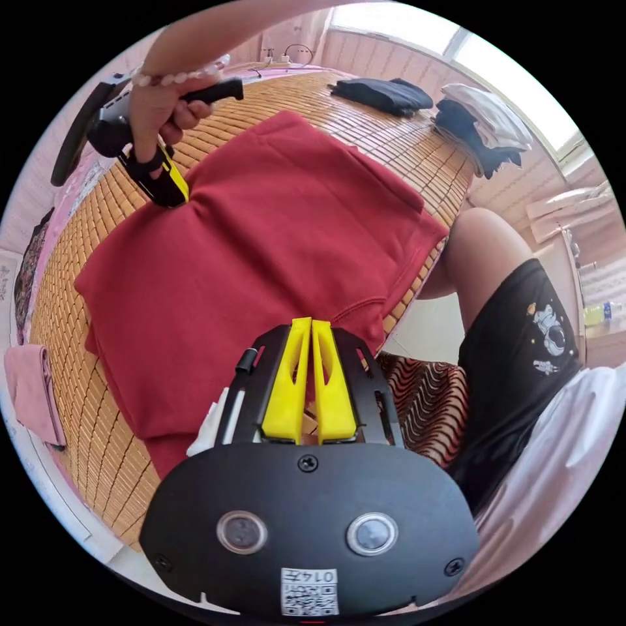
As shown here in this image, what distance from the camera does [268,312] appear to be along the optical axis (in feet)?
0.579

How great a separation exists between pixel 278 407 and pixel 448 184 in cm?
48.2

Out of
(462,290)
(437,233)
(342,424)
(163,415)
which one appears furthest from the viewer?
(462,290)

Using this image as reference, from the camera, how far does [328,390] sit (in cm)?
7.6

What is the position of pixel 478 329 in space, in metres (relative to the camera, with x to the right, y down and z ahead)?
(0.244, 0.016, 0.210)

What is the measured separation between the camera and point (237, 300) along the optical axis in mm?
175

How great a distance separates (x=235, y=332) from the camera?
17.1 centimetres

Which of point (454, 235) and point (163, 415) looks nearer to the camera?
point (163, 415)

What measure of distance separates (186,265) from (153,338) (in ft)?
0.300

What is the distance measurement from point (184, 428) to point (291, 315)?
173 millimetres

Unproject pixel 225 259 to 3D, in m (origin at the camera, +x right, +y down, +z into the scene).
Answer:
(-0.095, -0.061, 0.172)

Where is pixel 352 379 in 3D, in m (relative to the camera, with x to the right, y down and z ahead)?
(0.016, 0.028, 0.080)

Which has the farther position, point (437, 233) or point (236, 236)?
point (437, 233)

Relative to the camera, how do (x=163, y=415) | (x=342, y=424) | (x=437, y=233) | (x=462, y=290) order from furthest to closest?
(x=462, y=290) → (x=437, y=233) → (x=163, y=415) → (x=342, y=424)

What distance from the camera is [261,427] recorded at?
6.0 cm

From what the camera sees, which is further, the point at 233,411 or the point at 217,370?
the point at 217,370

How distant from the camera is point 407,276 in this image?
0.201m

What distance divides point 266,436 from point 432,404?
0.289 metres

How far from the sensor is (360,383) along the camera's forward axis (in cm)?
7.8

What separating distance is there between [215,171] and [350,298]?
22.8 cm

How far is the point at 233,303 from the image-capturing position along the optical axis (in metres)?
0.174

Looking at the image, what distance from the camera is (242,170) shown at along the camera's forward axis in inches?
6.71
